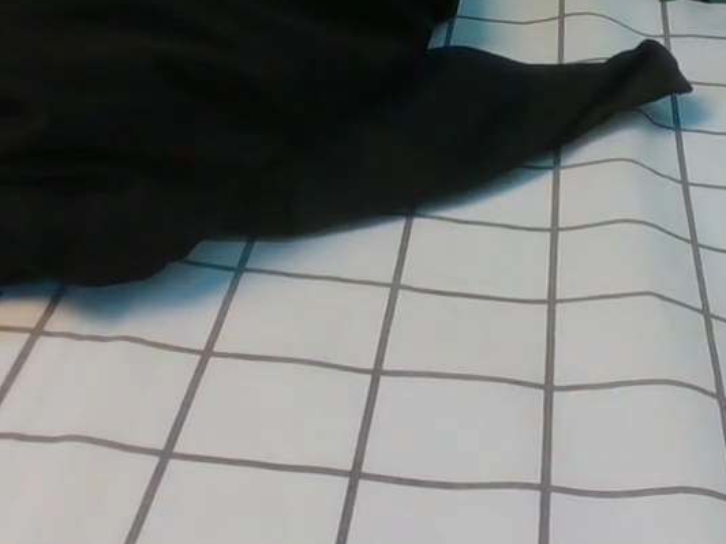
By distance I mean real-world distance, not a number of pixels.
- What's the distance between pixel <423, 188> and pixel <328, 355>? Answer in a sentence.
- Measured point to point, pixel <423, 188> and pixel <328, 355> are 8.5 cm apart.
- What depth would a depth sensor at the camera report for pixel <668, 424>? Answer in a sentence.
- From the viewpoint of this photo, pixel <668, 424> is 33.3 cm away.
- How much farther than pixel <34, 451> is pixel <609, 33> from the camera? Answer in a sentence.
- Along the optical axis, pixel <609, 33> is offset behind pixel <34, 451> by 18.7 cm.
- Along the viewing direction, how far away is pixel <517, 386>? Answer in a sentence.
- Pixel <517, 386> appears at a camera distance of 34.7 cm.
